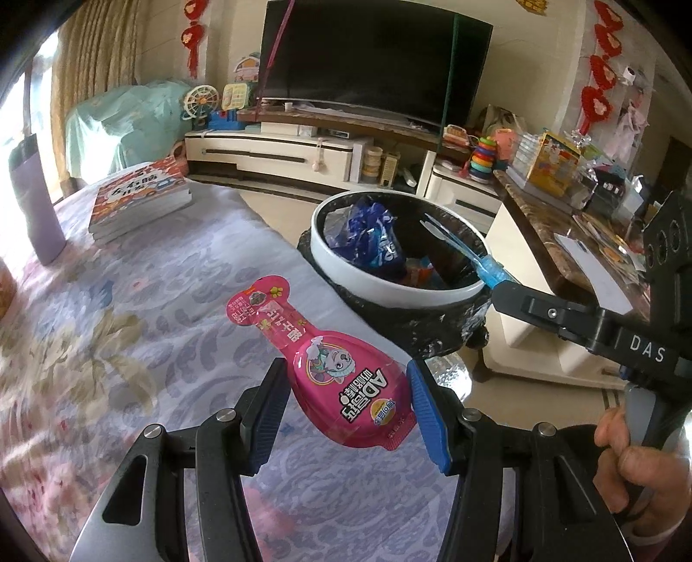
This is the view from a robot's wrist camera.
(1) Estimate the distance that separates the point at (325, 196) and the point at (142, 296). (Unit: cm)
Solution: 126.3 cm
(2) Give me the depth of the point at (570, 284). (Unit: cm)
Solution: 41.2 cm
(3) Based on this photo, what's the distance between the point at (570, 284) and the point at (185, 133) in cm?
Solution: 198.7 cm
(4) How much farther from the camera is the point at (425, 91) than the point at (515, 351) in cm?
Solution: 27.7 cm
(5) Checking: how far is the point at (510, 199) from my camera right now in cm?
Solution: 69.8 cm
